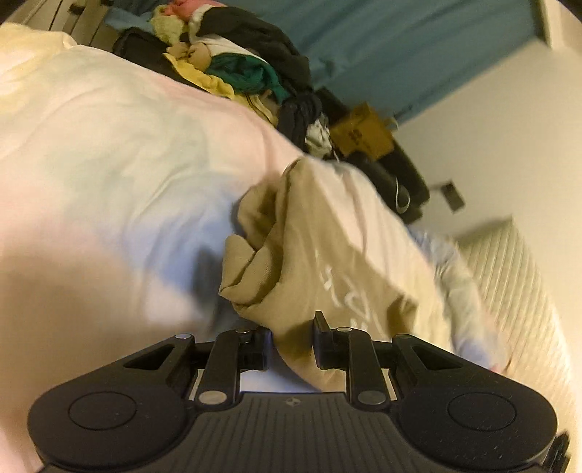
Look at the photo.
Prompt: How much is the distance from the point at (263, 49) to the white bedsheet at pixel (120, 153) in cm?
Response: About 79.4 centimetres.

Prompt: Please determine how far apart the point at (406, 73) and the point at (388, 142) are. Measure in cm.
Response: About 50.9 centimetres.

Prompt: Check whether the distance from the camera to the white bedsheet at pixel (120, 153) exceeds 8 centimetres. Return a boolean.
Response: True

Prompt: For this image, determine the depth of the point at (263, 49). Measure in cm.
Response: Approximately 69.6 centimetres.

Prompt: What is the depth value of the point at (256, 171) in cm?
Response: I'd estimate 28.1 centimetres.

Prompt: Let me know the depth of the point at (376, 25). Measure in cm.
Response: Looks like 95.9 centimetres.

